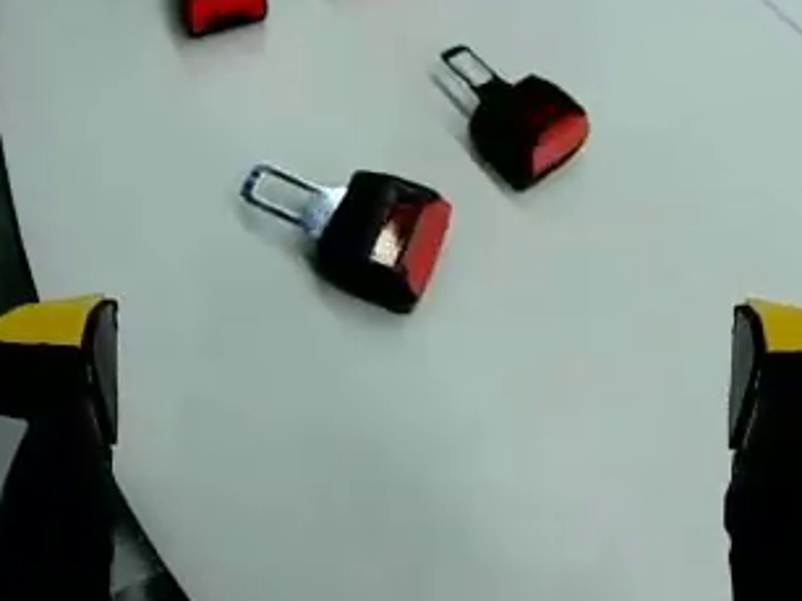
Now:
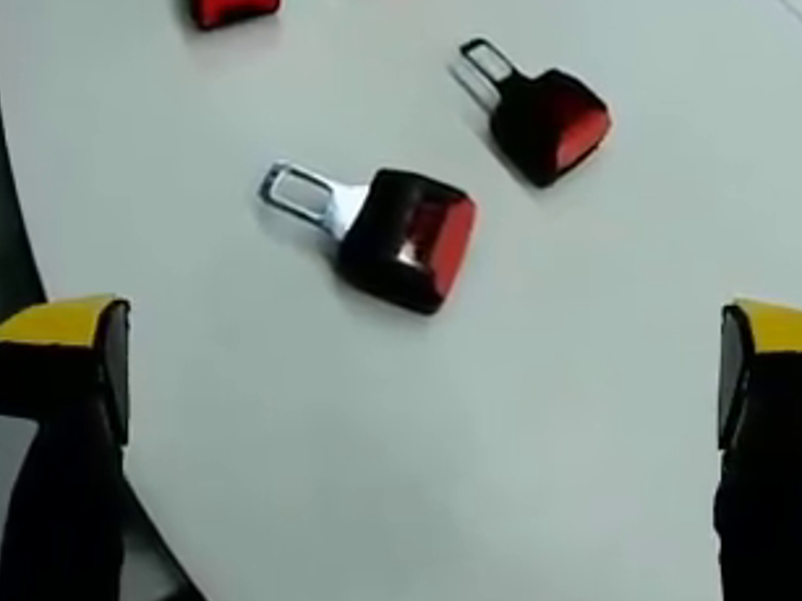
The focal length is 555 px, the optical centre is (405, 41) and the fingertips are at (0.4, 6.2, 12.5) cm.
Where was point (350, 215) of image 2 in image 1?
[327, 216]
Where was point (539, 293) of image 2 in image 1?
[519, 295]
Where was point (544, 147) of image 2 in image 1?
[521, 151]
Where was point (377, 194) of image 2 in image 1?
[354, 195]
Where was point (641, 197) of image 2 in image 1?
[624, 200]
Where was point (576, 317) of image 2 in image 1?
[557, 319]
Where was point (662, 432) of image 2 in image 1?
[650, 434]
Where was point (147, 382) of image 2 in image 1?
[133, 386]
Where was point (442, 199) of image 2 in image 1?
[416, 200]
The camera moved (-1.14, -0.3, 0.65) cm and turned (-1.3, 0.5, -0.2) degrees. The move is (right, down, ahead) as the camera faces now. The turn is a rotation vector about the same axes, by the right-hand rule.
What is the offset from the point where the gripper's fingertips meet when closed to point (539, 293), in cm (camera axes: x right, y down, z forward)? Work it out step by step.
Same point in image 1: (519, 295)
Lens distortion: too large to triangulate
Depth by eye ≈ 22.1 cm
Right of the camera ≈ 5.9 cm
Down from the camera ≈ 11.1 cm
From the fingertips = (right, down, depth) - fingertips = (5.9, 11.1, 22.1) - (0.4, 6.2, 12.5) = (5.5, 4.9, 9.6) cm
Between the fingers? no
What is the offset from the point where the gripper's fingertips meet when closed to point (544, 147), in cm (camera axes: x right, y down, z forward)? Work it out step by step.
Same point in image 1: (521, 151)
Lens distortion: small
Without the rotation = (521, 151) rotated by (1.3, -0.5, 0.2) degrees = (515, 138)
Shift in x = 515 - 544 = -29 px
Pixels from centre = 515 - 405 = 110 px
Depth = (focal length × move right - pixels from centre × move ahead) / shift = (555 × (-1.14) - 110 × 0.65) / (-29) = (-632.7 - 71.5) / (-29) = -704.2 / (-29) = 24.3 cm
Right of the camera ≈ 6.3 cm
Down from the camera ≈ 4.8 cm
From the fingertips = (right, down, depth) - fingertips = (6.3, 4.8, 24.3) - (0.4, 6.2, 12.5) = (5.9, -1.4, 11.8) cm
Between the fingers? no
